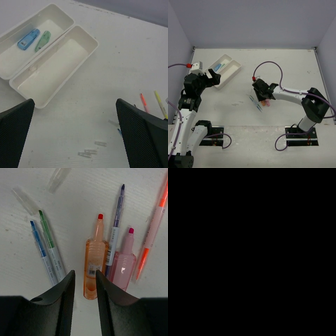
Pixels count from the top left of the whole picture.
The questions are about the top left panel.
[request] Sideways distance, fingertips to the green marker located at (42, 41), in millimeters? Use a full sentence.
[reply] The arm's lateral step to align the jaws with the green marker located at (42, 41) is 103 mm left.
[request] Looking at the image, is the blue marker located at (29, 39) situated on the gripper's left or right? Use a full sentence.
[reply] To reach the blue marker located at (29, 39), the hand has to go left.
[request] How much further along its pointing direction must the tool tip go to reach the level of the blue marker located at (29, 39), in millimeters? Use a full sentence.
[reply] The approach depth from the fingertips to the blue marker located at (29, 39) is about 281 mm.
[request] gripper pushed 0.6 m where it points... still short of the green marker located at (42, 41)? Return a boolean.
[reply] False
